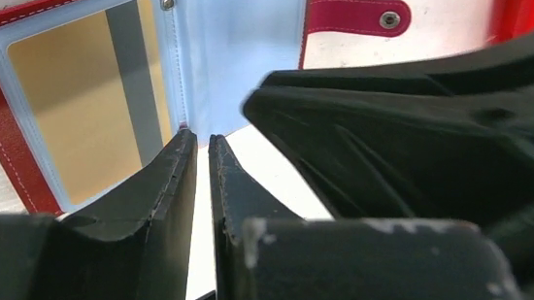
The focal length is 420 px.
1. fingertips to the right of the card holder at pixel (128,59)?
yes
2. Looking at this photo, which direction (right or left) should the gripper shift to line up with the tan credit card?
left
